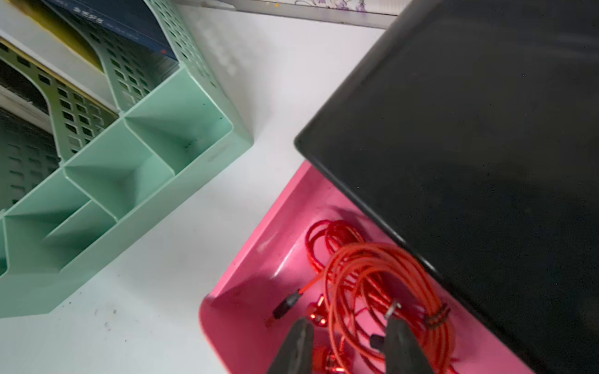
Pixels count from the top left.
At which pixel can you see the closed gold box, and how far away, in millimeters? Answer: I'd need a view that shows the closed gold box, and this one doesn't.
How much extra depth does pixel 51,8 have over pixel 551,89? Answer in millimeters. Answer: Estimated 255 mm.
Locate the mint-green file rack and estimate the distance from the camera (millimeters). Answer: 113,172, 394 mm
